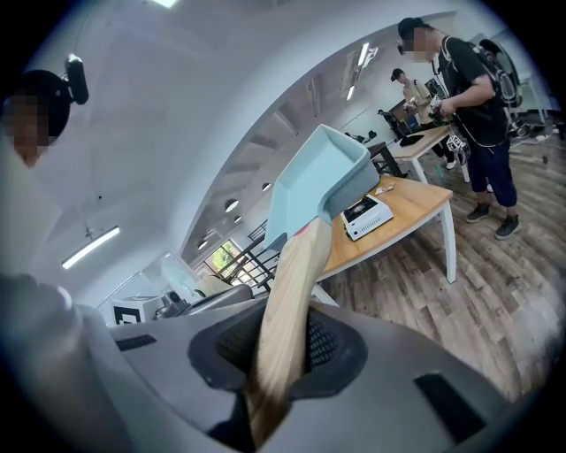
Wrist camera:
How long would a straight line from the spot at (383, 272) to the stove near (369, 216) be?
approx. 904 mm

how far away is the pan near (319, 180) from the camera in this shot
approx. 193 mm

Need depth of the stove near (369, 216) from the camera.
approx. 649 mm

